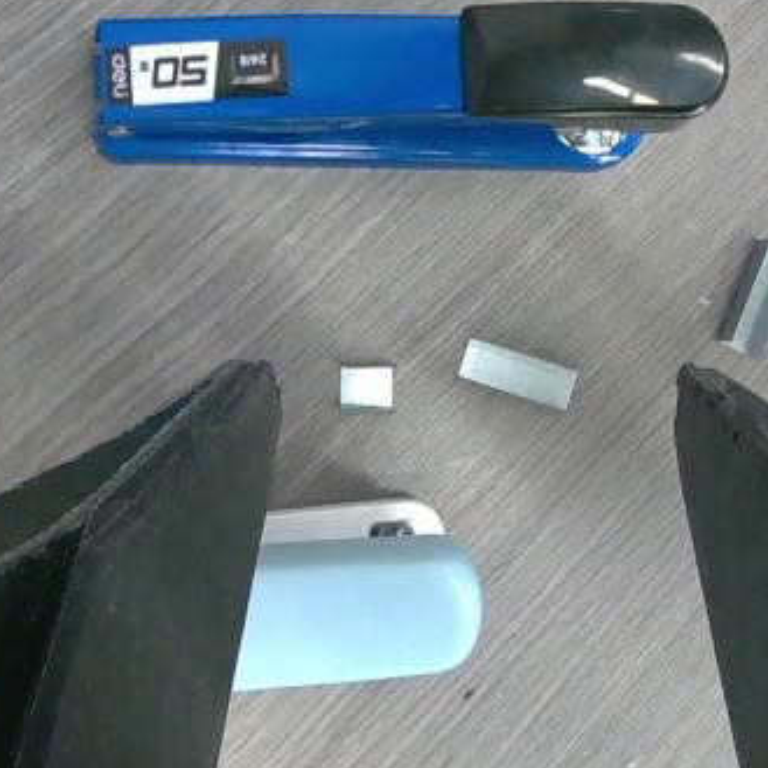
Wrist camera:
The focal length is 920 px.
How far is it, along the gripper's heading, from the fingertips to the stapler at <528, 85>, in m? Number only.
0.082
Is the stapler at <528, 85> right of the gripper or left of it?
right
